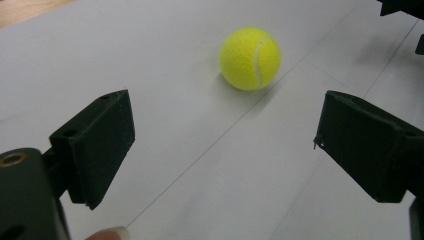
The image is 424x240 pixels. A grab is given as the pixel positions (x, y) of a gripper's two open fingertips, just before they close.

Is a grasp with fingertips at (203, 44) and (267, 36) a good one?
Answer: No

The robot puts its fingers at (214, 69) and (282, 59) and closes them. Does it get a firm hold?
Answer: Yes

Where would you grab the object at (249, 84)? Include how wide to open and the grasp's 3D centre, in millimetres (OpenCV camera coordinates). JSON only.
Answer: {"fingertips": [[209, 61], [284, 59]], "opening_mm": 86, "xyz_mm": [41, -65, 237]}

